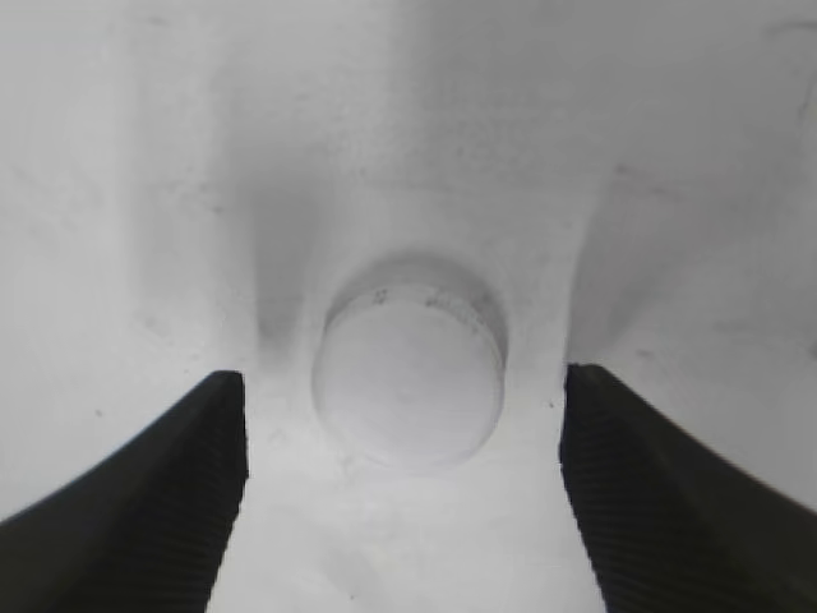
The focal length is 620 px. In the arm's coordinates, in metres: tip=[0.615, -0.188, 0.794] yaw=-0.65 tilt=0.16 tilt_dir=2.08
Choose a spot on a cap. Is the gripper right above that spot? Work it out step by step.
Cap: pixel (409, 374)
Where the gripper would land: (410, 395)
Gap right in the image ≈ -0.001 m
Gap up in the image ≈ 0.004 m
Image right, in the arm's axes = (cos(yaw), sin(yaw)) = (cos(-0.65), sin(-0.65)) = (0.796, -0.605)
Image up, in the arm's axes = (-sin(yaw), cos(yaw)) = (0.605, 0.796)
Move = gap right × image right + gap up × image up = -0.001 × (0.796, -0.605) + 0.004 × (0.605, 0.796) = (0.002, 0.004) m
Target = tip + move = (0.615, -0.188) + (0.002, 0.004) = (0.617, -0.184) m
Distance to move = √(0.002² + 0.004²) = 0.004 m
Lined up (within 0.02 m)? 0.004 < 0.02, so yes
